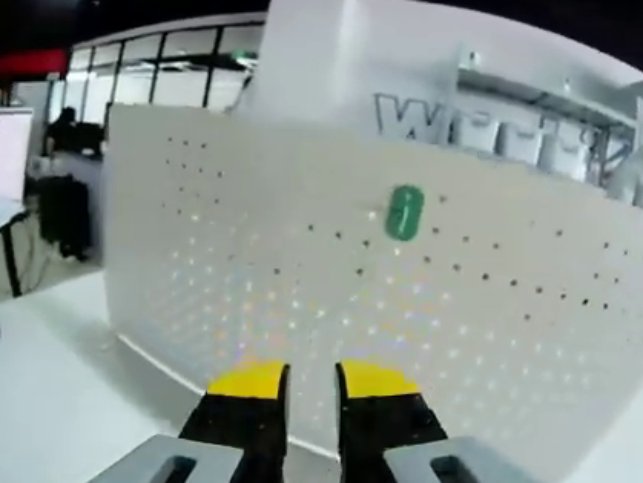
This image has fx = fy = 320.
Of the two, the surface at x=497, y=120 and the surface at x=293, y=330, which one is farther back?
surface at x=497, y=120
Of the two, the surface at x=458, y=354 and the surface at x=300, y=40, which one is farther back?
surface at x=300, y=40
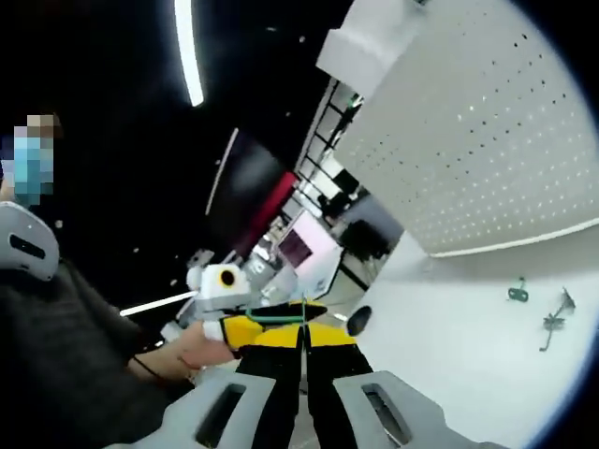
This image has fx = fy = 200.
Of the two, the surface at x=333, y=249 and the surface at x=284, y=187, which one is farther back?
surface at x=333, y=249
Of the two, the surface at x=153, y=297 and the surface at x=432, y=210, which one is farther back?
surface at x=153, y=297
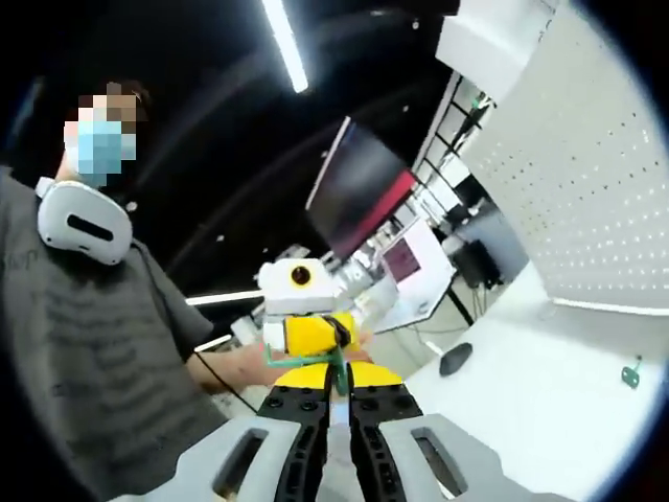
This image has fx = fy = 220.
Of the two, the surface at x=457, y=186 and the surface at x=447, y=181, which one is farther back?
surface at x=447, y=181
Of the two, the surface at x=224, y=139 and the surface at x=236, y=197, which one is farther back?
surface at x=236, y=197
